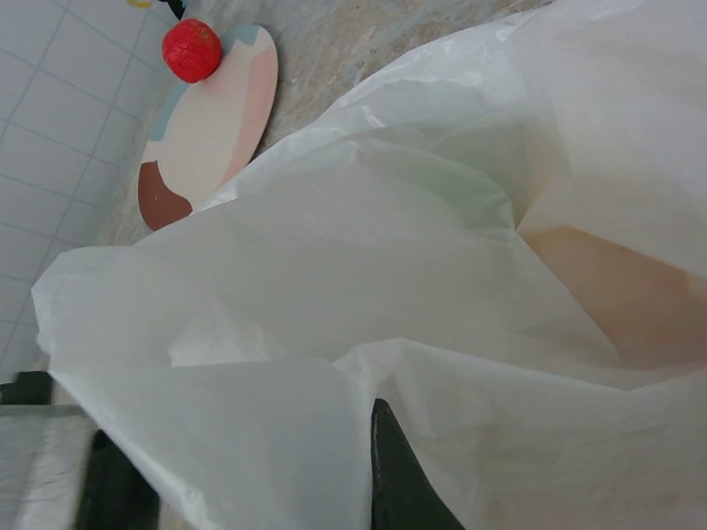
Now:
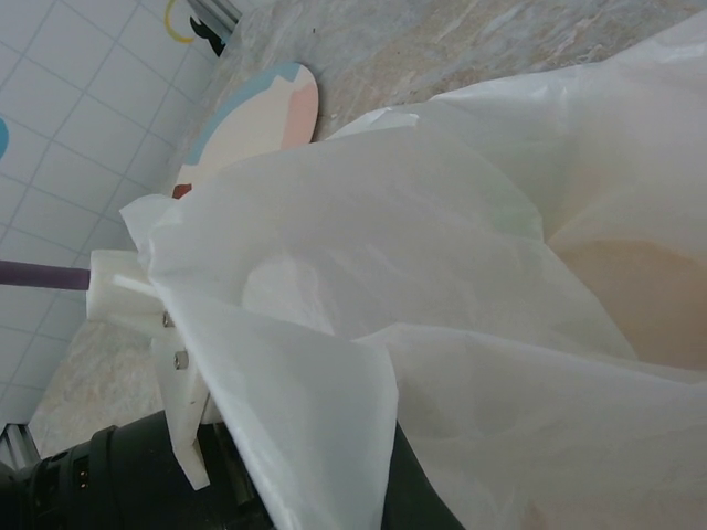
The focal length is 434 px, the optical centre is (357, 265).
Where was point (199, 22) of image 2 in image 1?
out of view
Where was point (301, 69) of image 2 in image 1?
[259, 31]
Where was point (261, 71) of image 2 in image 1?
[221, 35]
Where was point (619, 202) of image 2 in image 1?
[579, 164]
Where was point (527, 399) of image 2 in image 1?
[481, 381]
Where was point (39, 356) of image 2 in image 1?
[23, 344]
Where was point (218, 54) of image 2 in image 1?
[178, 17]
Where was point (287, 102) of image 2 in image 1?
[248, 68]
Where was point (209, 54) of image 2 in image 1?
[169, 18]
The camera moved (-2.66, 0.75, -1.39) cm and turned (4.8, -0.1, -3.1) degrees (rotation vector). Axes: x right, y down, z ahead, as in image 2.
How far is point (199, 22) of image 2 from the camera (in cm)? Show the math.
In image 1: out of view, so can't triangulate
Estimated depth ~ 72.1 cm
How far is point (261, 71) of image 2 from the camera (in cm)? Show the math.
In image 1: (221, 35)
Lens distortion: small
Without the rotation = (221, 35) rotated by (-4.8, 0.1, 3.1) degrees = (238, 73)
Disparity in x = 238 - 261 = -23 px
Pixels from centre = 238 - 357 = -119 px
Depth = (focal length * move right - pixels from centre * move ahead) / disparity = (434 * (-2.66) - (-119) * (-1.39)) / (-23) = (-1154.44 - 165.41) / (-23) = -1319.85 / (-23) = 57.4 cm
